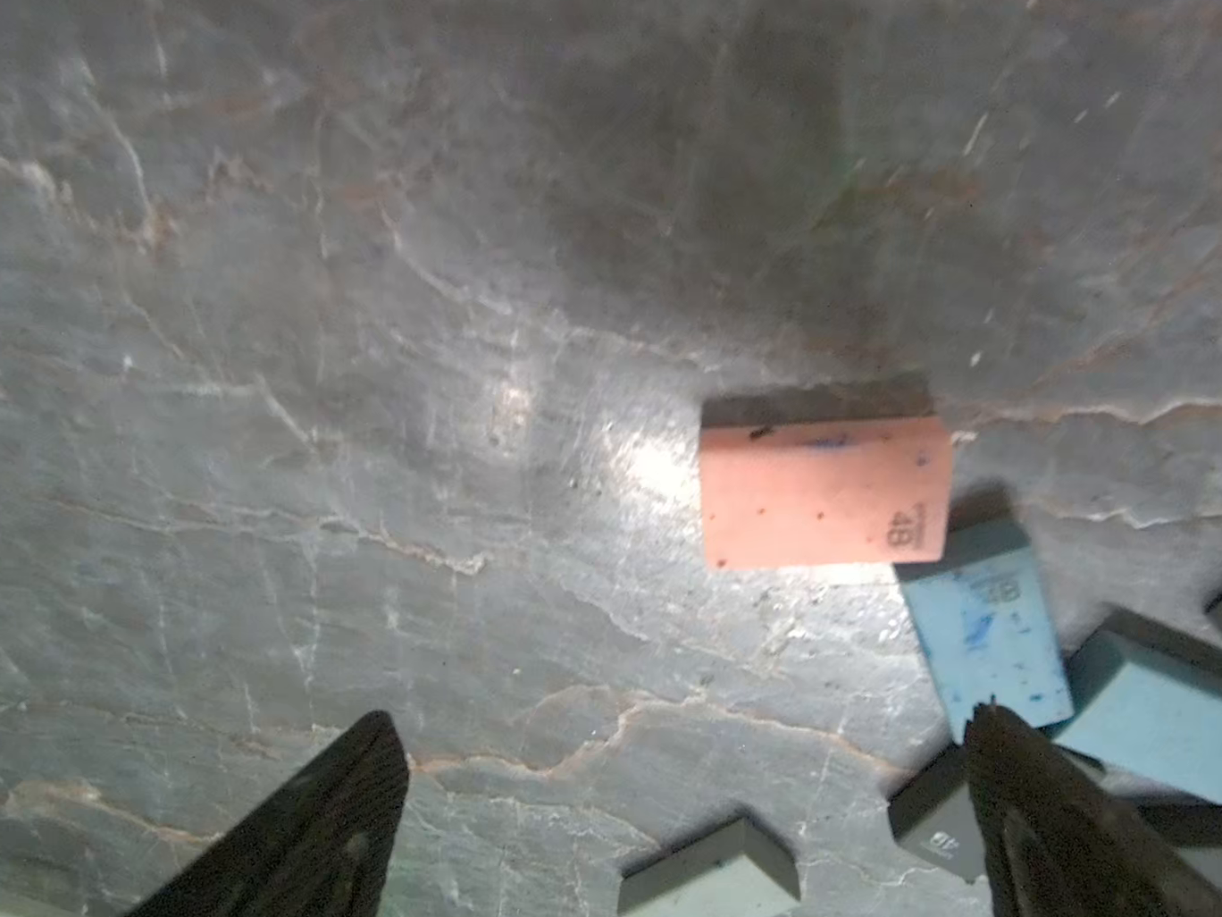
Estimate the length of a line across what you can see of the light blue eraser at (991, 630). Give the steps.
Actual size ~ 2.4 cm
Edge pixels: (922, 651), (1050, 614)
Size in pixels = sqrt((1050 - 922)**2 + (651 - 614)**2) = 133 px
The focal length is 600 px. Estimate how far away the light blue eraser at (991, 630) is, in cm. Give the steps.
Depth = focal length * actual size / size in pixels = 600 * 2.4 / 133 = 10.8 cm
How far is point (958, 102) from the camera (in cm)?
9.0
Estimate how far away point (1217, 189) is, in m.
0.093
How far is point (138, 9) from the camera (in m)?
0.091
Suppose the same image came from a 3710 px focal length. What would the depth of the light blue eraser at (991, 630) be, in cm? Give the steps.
Depth = focal length * actual size / size in pixels = 3710 * 2.4 / 133 = 66.9 cm
